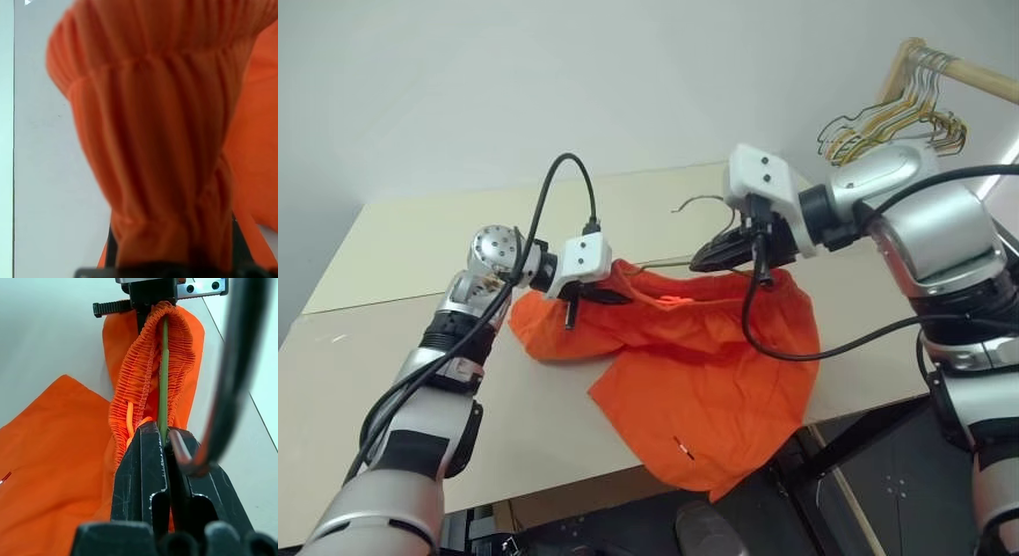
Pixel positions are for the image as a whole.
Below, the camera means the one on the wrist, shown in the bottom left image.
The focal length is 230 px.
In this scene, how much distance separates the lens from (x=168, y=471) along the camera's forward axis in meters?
0.076

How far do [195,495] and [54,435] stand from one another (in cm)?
26.1

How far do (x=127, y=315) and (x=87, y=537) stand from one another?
0.208 m

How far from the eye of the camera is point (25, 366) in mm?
305

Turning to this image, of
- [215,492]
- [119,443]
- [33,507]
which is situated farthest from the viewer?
[33,507]

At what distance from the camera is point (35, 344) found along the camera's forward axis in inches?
12.14

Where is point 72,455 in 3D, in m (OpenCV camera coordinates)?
(-0.082, 0.047, 0.282)

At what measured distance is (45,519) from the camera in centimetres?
24.7

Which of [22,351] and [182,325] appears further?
[22,351]

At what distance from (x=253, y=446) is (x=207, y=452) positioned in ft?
0.930

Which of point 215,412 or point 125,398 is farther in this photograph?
point 125,398

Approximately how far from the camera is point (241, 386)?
6.1 centimetres

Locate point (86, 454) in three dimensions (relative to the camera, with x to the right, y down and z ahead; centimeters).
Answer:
(-6.5, 4.6, 28.4)

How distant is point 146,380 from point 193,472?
0.235ft

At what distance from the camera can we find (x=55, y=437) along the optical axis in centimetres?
29.0

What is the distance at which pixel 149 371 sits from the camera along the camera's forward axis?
128mm

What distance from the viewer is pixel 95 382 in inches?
12.34

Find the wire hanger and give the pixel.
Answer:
(163, 376)
